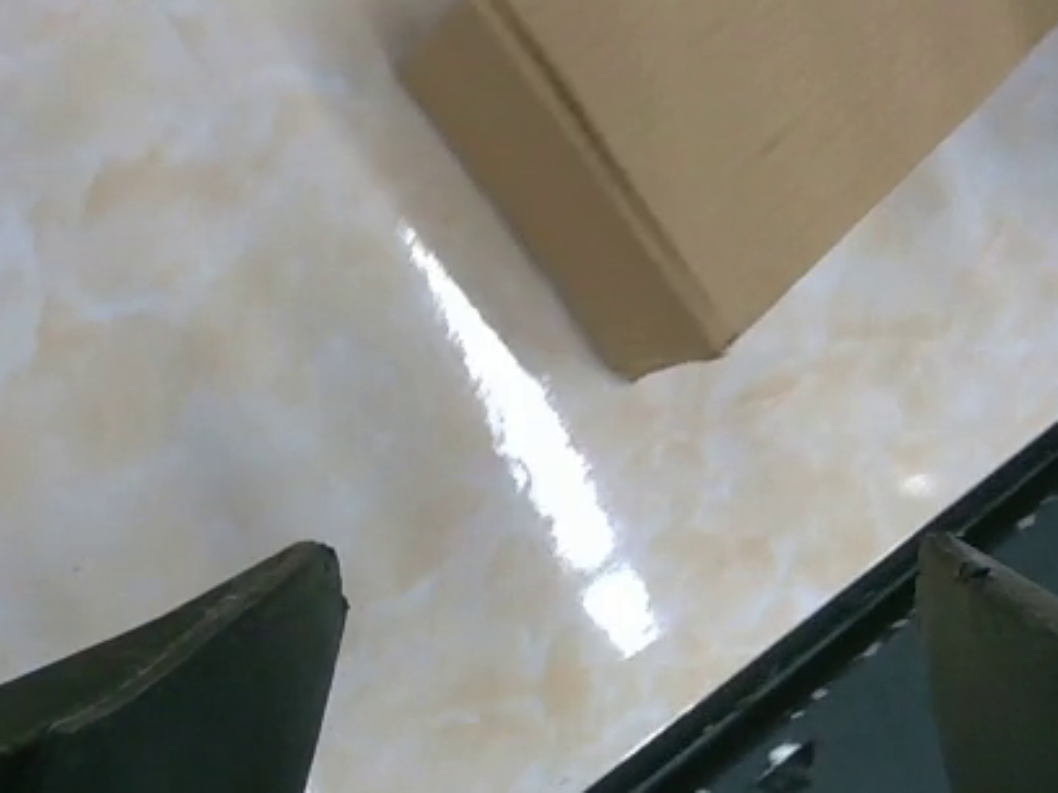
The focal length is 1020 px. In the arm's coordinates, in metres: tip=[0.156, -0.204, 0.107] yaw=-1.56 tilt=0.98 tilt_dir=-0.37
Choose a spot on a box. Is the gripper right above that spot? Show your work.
Box: at (693, 81)
Where the gripper would land: (417, 520)
Gap right in the image ≈ 0.044 m
Gap up in the image ≈ 0.095 m
Image right, in the arm's axes = (cos(yaw), sin(yaw)) = (cos(-1.56), sin(-1.56)) = (0.011, -1.000)
Image up, in the arm's axes = (-sin(yaw), cos(yaw)) = (1.000, 0.011)
Move = gap right · image right + gap up · image up = 0.044 · (0.011, -1.000) + 0.095 · (1.000, 0.011) = (0.095, -0.043) m
Goal = tip + move = (0.156, -0.204) + (0.095, -0.043) = (0.251, -0.247) m
Length of the move = √(0.095² + (-0.043)²) = 0.104 m
Lined up (within 0.02 m)? 0.104 ≥ 0.02, so no
